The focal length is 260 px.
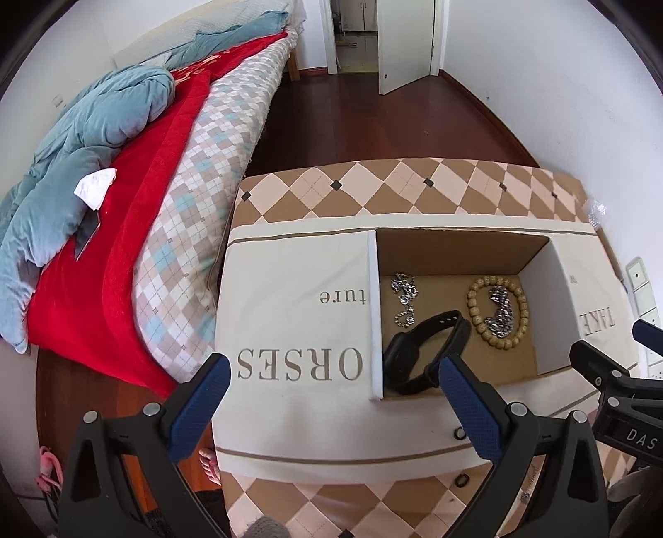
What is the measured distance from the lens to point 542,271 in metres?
0.19

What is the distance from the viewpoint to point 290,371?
213mm

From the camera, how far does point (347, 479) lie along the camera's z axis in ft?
0.54

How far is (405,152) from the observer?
1.01 metres

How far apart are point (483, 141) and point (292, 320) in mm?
1416

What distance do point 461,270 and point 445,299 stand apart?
3.4 cm

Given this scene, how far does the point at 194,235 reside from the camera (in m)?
0.30

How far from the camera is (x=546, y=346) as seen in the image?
0.17 metres

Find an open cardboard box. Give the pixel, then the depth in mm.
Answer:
(464,248), 200 mm

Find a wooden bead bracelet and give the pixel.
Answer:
(497,311)

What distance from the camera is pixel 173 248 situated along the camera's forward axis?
27.1 cm

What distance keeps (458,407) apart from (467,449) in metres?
0.14

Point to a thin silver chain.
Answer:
(404, 298)

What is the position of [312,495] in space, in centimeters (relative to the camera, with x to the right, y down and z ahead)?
(-1.8, 18.4, 16.0)

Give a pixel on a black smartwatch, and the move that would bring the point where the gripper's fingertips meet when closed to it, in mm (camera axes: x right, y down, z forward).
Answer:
(419,356), offset (73, 30, 71)

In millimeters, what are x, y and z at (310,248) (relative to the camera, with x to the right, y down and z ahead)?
(-24, -34, 268)

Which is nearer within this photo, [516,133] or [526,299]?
[526,299]

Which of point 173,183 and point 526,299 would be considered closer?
point 526,299

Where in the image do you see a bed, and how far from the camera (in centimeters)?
(145, 186), 28.5 centimeters

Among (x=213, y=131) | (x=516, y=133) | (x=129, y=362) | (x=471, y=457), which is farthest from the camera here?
(x=516, y=133)

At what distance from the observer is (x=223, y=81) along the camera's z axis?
0.51m

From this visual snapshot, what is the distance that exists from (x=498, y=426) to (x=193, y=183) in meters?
0.42
